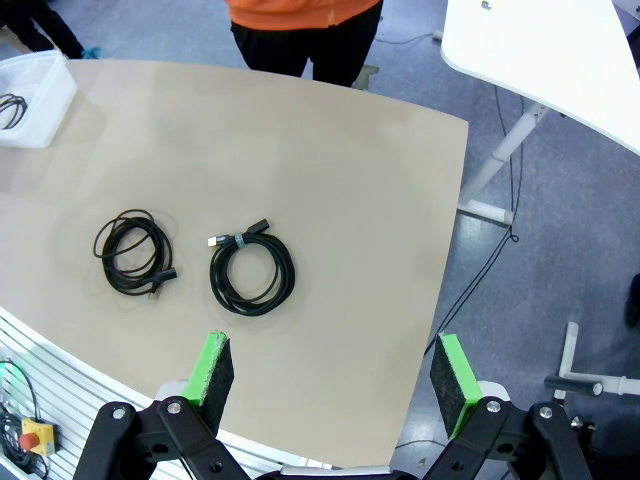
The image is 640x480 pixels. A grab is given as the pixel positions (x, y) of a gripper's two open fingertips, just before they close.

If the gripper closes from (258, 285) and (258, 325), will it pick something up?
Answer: Yes

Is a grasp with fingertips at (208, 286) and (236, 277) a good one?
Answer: Yes

